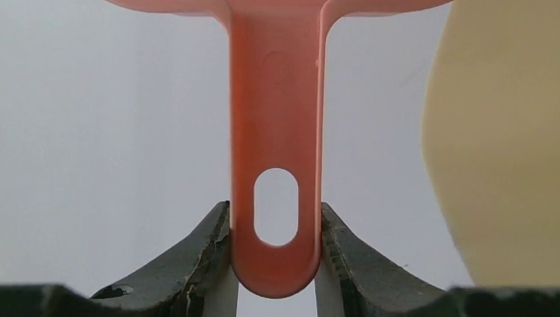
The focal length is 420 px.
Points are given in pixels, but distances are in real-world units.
How far do you reckon the point at (398, 294) is from the point at (48, 244)?
=> 41.9 cm.
From the camera, how far is the point at (108, 168)?
=> 36.7 cm.
How far is the point at (48, 244) from where the picture was taken?
=> 40.3 cm.
What's the depth of the point at (96, 149) in this frame?
=> 36.3 cm.
Say which is more distant from the camera: the point at (398, 294) or the point at (13, 54).
=> The point at (13, 54).
